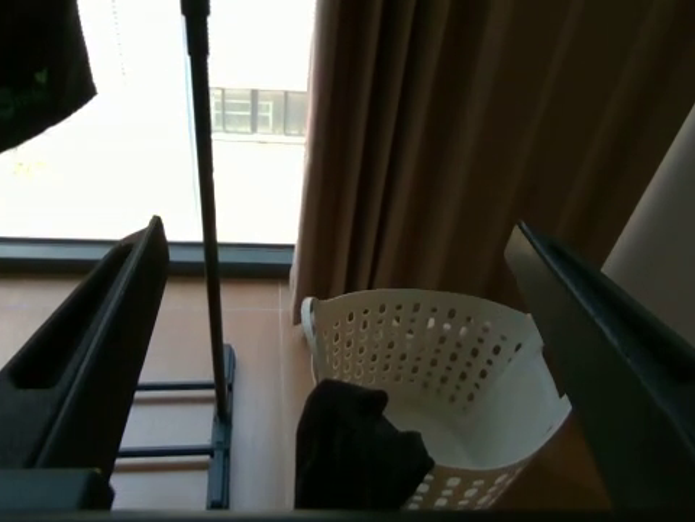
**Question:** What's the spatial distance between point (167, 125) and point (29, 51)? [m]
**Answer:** ~0.55 m

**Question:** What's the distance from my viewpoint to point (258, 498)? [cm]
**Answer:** ~78 cm

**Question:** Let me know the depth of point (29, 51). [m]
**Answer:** ~0.54 m

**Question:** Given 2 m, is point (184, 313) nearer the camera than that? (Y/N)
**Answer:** Y

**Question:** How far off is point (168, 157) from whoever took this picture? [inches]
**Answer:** ~45 in

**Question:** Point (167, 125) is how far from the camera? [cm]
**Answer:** ~109 cm

